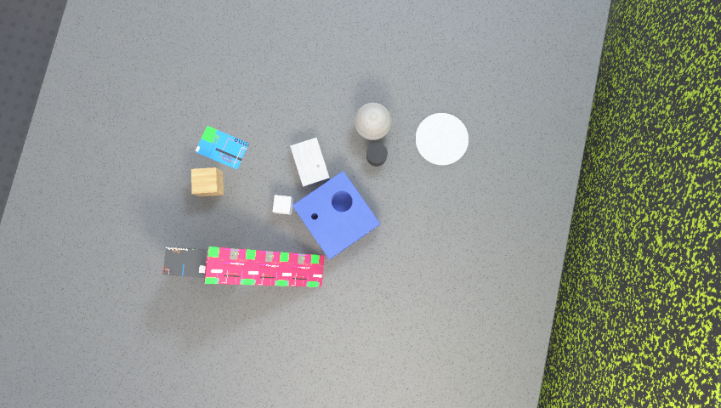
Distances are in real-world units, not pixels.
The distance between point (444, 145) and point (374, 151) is 134 mm.
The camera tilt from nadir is 6°.
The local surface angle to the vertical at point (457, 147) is 90°.
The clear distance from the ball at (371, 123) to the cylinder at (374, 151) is 6 mm.
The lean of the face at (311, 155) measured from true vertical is 90°.
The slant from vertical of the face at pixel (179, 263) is 90°.
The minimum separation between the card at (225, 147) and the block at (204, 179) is 14 mm.
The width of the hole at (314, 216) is 12 mm.
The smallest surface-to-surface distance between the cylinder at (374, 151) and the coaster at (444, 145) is 58 mm.
